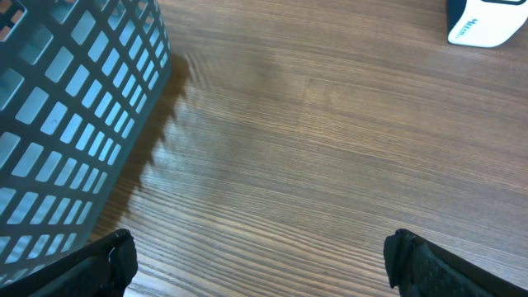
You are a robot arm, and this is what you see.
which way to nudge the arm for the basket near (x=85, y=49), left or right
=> left
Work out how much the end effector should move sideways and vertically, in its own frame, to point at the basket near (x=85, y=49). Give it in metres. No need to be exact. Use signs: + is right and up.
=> [-0.15, 0.05]
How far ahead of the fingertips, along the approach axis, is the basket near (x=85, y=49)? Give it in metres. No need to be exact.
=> 0.16
